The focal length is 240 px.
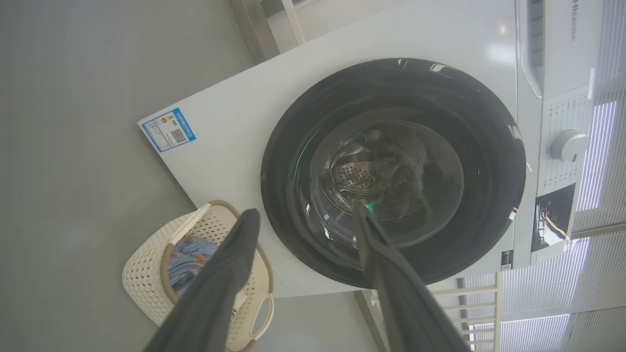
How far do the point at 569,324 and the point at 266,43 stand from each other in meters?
3.263

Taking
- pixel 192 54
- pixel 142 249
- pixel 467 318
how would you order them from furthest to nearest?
pixel 467 318 > pixel 192 54 > pixel 142 249

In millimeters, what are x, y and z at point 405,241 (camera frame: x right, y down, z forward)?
(204, 120, 541)

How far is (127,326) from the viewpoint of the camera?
16.08 inches

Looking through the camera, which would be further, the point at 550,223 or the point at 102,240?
the point at 550,223

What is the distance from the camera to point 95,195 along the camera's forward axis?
41.4 cm

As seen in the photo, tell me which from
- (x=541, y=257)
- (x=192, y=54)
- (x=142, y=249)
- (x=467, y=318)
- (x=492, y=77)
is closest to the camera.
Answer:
(x=492, y=77)

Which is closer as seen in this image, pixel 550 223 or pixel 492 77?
pixel 492 77

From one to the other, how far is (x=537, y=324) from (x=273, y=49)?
3.045 m

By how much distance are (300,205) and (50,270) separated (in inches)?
16.26

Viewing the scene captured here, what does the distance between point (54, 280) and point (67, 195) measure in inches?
5.25

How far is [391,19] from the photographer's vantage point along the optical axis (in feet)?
1.127

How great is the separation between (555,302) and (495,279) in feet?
2.554

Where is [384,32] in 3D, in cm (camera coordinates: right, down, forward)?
(10.4, -23.5, 35.2)

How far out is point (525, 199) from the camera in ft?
1.517

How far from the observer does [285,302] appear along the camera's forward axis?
930mm

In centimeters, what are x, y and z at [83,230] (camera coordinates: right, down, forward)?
(-38.7, 6.9, 38.4)

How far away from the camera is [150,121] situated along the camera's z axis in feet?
1.601

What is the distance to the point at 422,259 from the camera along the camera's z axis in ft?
1.735

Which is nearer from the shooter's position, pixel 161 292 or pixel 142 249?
pixel 161 292

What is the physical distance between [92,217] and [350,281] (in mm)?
535

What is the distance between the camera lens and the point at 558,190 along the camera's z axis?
0.450 meters

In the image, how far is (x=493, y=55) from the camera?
35.0 cm
